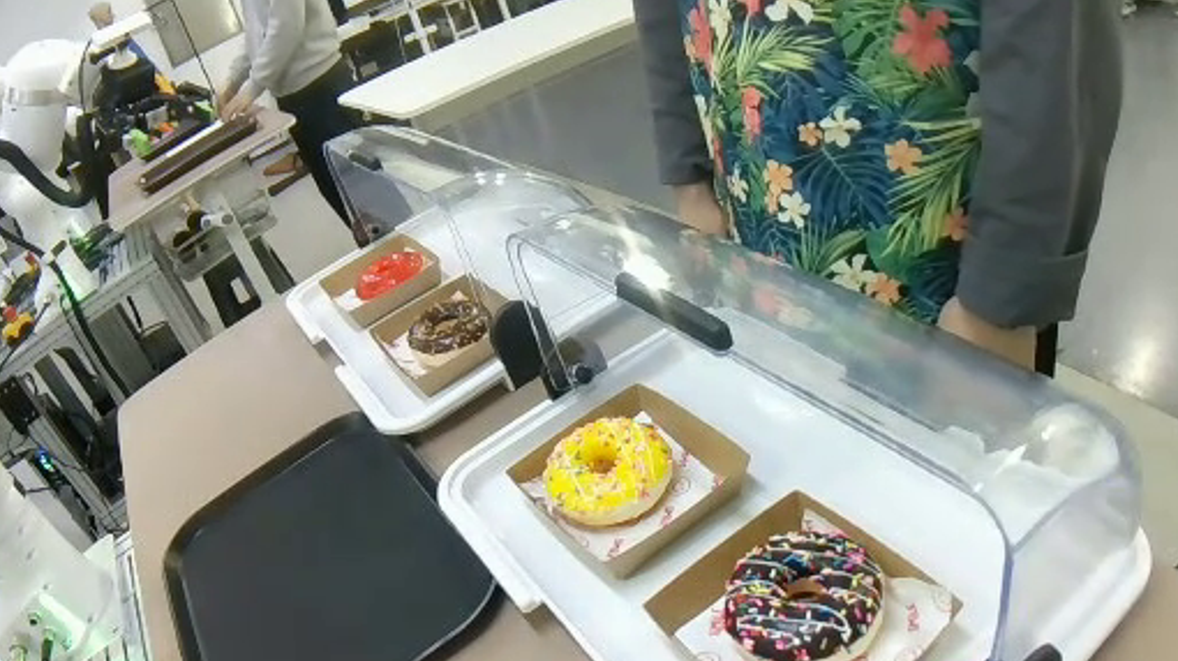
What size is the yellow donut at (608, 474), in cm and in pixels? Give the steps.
Actual size ≈ 9.3 cm
Opposite edges: (546, 472), (670, 472)
Size in the image = 670 - 546 = 124 px
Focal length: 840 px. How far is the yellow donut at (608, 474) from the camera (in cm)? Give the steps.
Distance from the camera = focal length · actual size / size in the image = 840 · 9.3 / 124 = 63.0 cm
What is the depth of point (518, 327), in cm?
72.2
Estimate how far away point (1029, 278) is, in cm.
57.5
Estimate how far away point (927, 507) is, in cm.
53.7
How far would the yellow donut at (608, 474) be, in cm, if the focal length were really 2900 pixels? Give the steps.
Distance from the camera = focal length · actual size / size in the image = 2900 · 9.3 / 124 = 217.5 cm
